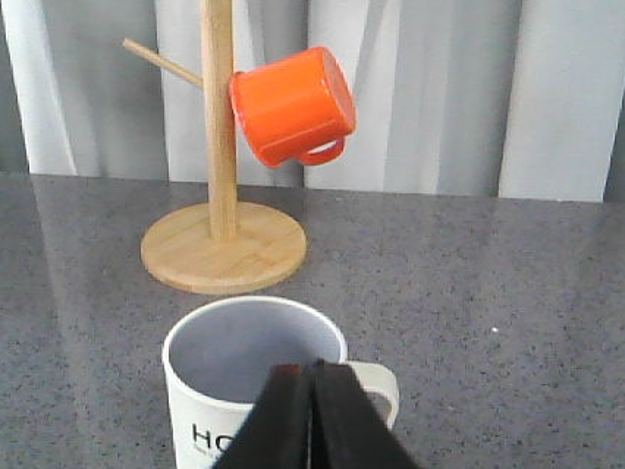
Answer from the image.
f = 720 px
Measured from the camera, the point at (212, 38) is 50.1 centimeters away.
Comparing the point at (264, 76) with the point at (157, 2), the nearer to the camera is the point at (264, 76).
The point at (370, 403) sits 9.9 centimeters from the camera.
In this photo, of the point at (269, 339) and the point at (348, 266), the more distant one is the point at (348, 266).
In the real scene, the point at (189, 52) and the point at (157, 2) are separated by 4.9 centimeters, point to point.
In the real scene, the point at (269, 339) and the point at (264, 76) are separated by 21.1 centimeters, point to point.
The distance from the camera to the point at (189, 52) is 64.9 centimeters.
